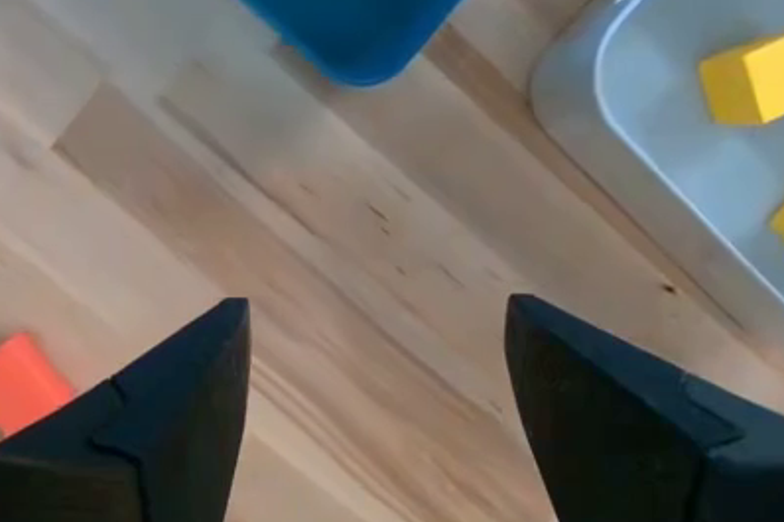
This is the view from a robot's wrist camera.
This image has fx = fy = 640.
gripper to the yellow block @ [767, 81]: go left or go right? Answer in JSON. -> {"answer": "right"}
What's the remaining forward stroke to the yellow block @ [767, 81]? In centimeters, please. Answer in JSON. -> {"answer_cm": 16.0}
Looking at the wrist feed, should the fingers be moved up or down to point at the yellow block @ [767, 81]? Answer in JSON. -> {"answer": "up"}
